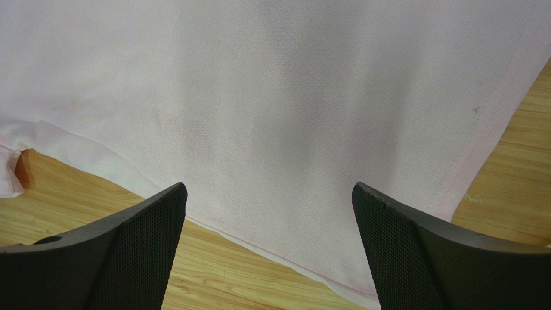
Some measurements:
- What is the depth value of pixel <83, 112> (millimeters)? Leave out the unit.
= 233
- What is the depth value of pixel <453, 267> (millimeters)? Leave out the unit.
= 67
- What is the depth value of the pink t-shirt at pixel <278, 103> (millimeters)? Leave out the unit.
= 194
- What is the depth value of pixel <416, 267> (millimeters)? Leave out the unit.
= 84
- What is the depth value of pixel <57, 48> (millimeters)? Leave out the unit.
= 219
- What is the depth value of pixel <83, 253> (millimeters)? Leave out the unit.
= 69
